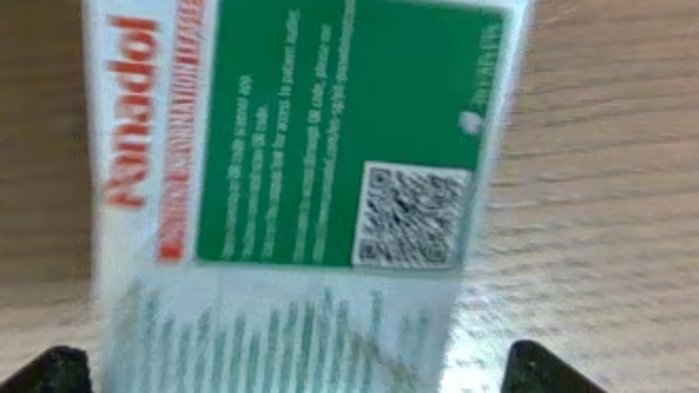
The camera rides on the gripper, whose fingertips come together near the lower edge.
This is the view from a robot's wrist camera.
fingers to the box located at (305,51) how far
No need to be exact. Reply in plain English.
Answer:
Measured at the fingertips, my distance to the box is 5 centimetres.
